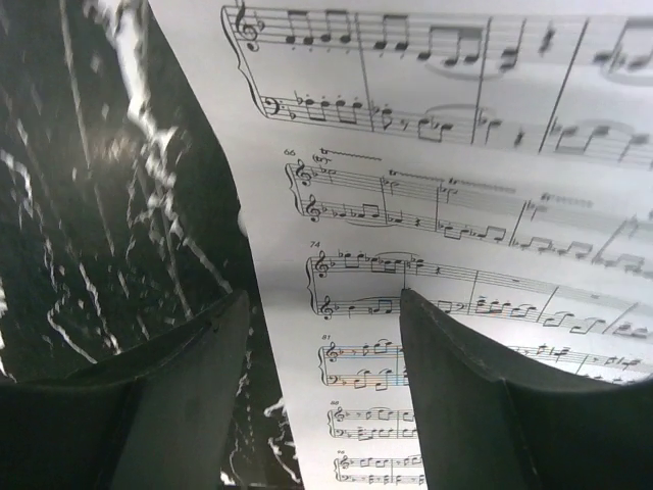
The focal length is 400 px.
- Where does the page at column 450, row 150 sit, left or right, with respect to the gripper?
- Right, I think.
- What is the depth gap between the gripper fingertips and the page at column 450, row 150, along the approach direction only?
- 18 mm in the pointing direction.
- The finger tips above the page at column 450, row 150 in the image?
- No.
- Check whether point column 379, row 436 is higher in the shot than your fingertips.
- No.
